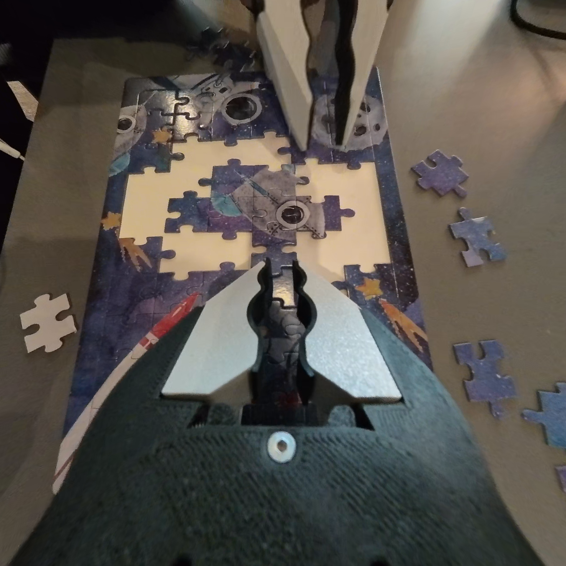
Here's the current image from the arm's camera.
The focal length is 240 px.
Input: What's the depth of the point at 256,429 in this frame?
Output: 5.3 centimeters
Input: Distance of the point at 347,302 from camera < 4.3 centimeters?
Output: No
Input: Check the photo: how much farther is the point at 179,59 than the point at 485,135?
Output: 2.9 centimeters
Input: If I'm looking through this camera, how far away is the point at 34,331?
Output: 15.3 centimeters
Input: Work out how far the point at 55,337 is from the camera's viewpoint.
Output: 15.1 centimeters
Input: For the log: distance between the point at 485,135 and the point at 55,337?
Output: 33.5 centimeters
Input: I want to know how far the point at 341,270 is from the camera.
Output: 15.8 centimeters
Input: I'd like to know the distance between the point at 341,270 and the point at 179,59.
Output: 23.7 centimeters
